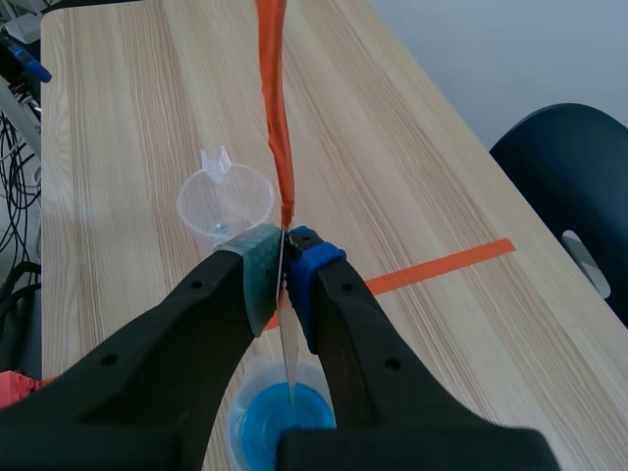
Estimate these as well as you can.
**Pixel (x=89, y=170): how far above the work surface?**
~0.0 cm

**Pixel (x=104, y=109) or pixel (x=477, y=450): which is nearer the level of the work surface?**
Pixel (x=104, y=109)

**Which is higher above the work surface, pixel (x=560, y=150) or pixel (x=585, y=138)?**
Pixel (x=585, y=138)

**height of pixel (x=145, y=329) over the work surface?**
~32.6 cm

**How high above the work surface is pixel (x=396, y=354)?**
~33.0 cm

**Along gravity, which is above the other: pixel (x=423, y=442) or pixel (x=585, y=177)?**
Pixel (x=423, y=442)

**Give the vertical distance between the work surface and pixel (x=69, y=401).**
~33.5 cm

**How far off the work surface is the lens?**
~39.9 cm

